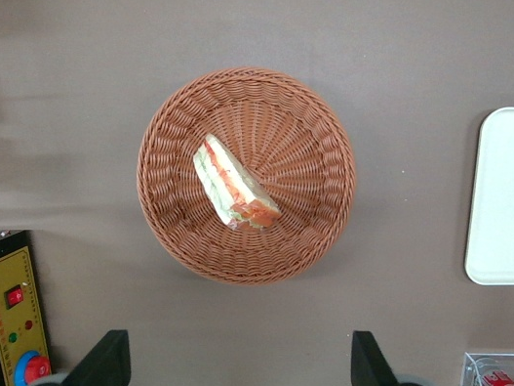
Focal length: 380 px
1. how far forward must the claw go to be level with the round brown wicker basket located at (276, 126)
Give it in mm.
Roughly 392 millimetres.
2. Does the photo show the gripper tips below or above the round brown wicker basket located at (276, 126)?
In the photo, the gripper tips are below the round brown wicker basket located at (276, 126).
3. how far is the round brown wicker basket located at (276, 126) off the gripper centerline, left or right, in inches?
Maybe 0.8 inches to the right.
